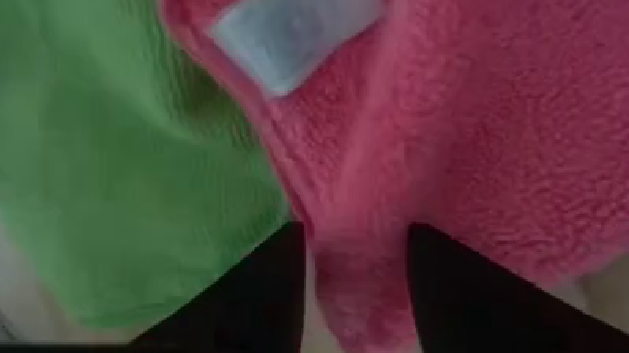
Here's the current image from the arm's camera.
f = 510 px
[INFO] the point at (368, 279) distance from viewpoint: 11.9 cm
[INFO] farther from viewpoint the point at (82, 237) vs the point at (487, 125): The point at (82, 237)
[INFO] closest between the point at (22, 92) and the point at (614, 183): The point at (614, 183)
[INFO] the pale sewn label @ (295, 14) depth value: 10.5 cm
[INFO] the point at (462, 215) camera distance: 11.2 cm
